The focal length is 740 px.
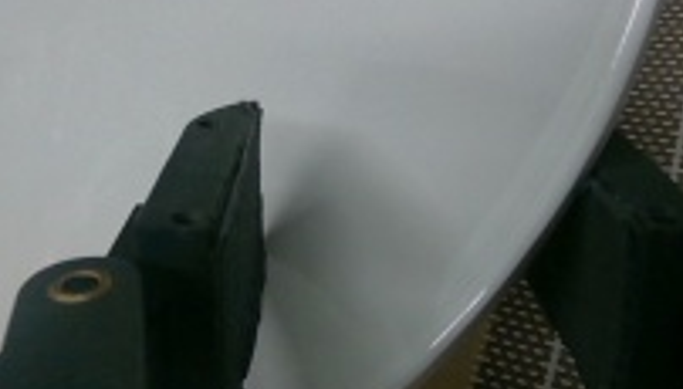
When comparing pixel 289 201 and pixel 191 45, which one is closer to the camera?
pixel 289 201

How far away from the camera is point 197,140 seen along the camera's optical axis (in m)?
0.09

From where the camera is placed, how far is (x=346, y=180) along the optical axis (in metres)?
0.10

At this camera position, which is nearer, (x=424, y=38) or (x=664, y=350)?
(x=664, y=350)

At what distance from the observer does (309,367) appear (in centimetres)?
8.7

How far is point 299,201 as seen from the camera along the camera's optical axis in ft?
0.32

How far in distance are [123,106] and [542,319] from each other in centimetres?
8.8

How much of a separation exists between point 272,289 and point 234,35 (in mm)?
52

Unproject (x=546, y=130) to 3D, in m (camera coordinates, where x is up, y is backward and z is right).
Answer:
(0.007, -0.081, 0.022)

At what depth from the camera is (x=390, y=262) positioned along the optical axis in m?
0.09

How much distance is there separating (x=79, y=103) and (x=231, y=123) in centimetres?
7.4

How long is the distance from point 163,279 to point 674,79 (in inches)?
4.43

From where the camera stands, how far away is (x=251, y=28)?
12.4 centimetres

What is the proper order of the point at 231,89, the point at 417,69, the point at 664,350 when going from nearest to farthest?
the point at 664,350
the point at 417,69
the point at 231,89

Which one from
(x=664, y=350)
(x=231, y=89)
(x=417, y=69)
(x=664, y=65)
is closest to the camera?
(x=664, y=350)

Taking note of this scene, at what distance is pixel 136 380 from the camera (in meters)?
0.06

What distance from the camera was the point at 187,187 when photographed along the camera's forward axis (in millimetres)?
77

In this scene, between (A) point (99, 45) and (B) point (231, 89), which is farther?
(A) point (99, 45)

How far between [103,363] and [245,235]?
0.03 metres

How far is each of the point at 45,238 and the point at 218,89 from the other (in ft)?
0.15

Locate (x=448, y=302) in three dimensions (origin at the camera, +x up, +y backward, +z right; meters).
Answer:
(-0.012, -0.082, 0.012)

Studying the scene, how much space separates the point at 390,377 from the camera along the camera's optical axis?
81 mm

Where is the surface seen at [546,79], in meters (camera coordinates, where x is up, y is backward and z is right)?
(0.013, -0.082, 0.023)
